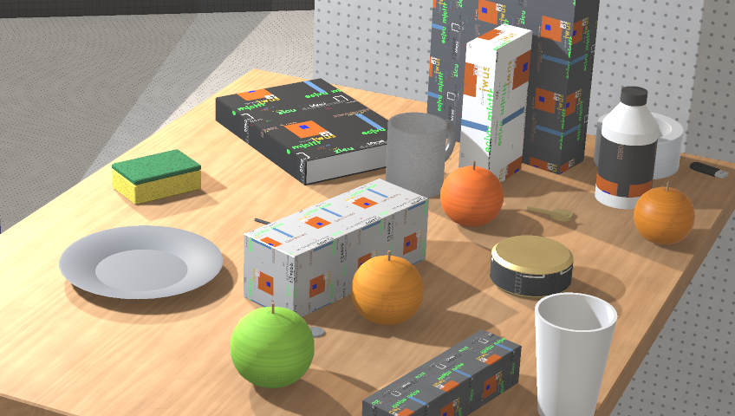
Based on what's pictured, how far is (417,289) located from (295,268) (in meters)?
0.120

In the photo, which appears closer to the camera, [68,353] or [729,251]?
[68,353]

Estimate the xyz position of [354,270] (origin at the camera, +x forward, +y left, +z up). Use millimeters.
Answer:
(1714, 13, -64)

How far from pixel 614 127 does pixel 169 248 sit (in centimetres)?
52.1

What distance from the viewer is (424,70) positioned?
96.28 inches

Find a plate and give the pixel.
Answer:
(140, 262)

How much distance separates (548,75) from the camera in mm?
1982

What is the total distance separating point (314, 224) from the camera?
1703 millimetres

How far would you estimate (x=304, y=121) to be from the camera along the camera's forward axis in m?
2.058

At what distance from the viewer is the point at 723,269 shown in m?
2.369

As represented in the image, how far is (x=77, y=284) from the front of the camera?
5.537ft

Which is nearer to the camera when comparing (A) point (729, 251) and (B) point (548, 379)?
(B) point (548, 379)

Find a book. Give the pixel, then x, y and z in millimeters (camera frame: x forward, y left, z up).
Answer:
(308, 129), at (2035, 72, 95)

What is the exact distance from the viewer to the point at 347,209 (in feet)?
5.702

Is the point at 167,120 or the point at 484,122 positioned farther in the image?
the point at 167,120

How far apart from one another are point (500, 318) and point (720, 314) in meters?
0.800

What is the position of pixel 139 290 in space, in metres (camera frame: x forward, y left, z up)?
(1.704, 0.231, -0.084)

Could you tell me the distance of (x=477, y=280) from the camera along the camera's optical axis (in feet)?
5.778

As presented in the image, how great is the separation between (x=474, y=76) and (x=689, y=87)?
48.8cm
